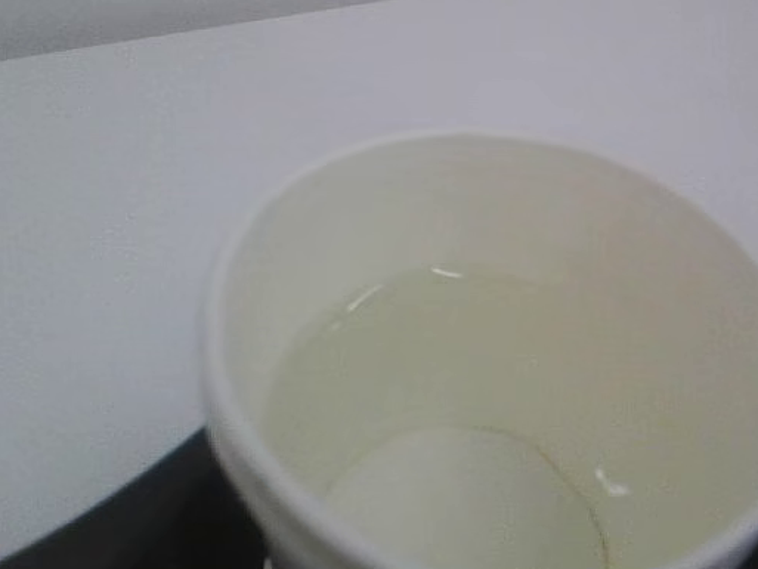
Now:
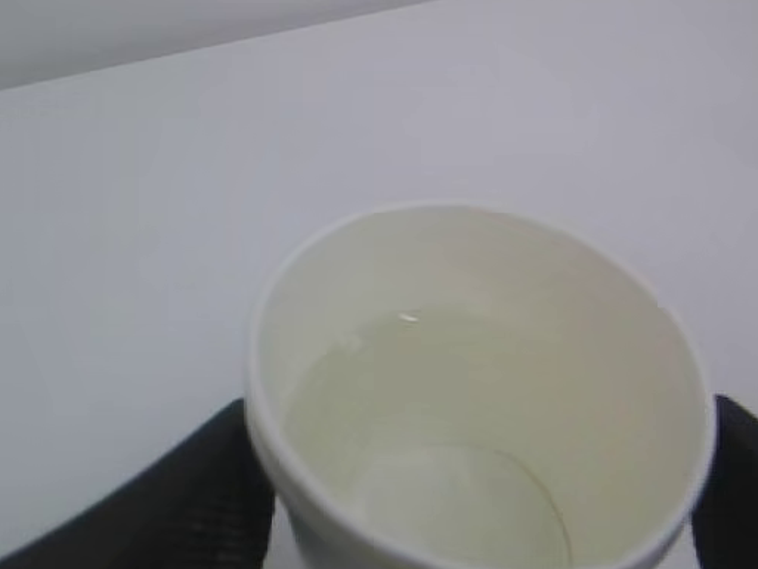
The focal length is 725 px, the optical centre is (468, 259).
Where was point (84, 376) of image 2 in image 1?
[99, 365]
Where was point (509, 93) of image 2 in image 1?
[553, 80]
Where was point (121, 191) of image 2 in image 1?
[141, 167]
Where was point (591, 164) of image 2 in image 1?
[648, 154]
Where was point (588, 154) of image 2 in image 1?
[644, 143]
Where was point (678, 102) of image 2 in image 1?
[734, 94]
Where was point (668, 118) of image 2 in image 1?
[725, 110]
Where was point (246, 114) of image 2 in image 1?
[275, 93]
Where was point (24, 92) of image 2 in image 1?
[37, 63]
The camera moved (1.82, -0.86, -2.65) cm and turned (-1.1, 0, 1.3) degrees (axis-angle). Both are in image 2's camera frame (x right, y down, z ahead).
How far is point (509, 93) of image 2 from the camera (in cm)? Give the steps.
Same point in image 1: (553, 80)
Lens distortion: small
Corrected for the turn = (553, 80) rotated by (1.1, 0, -1.3) degrees = (549, 63)
Shift in x = 549 - 509 = 40 px
Pixels from centre = 549 - 468 = 81 px
Depth = (focal length * move right - pixels from centre * move ahead) / shift = (725 * 1.82 - 81 * (-2.65)) / 40 = (1319.5 - (-214.65)) / 40 = 1534.15 / 40 = 38.4 cm
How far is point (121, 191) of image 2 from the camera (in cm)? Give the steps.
Same point in image 1: (141, 167)
Lens distortion: small
Corrected for the turn = (141, 167) rotated by (1.1, 0, -1.3) degrees = (138, 160)
Shift in y = 160 - 191 = -31 px
Pixels from centre = 160 - 259 = -99 px
Depth = (focal length * move down - pixels from centre * move ahead) / shift = (725 * (-0.86) - (-99) * (-2.65)) / (-31) = (-623.5 - 262.35) / (-31) = -885.85 / (-31) = 28.6 cm
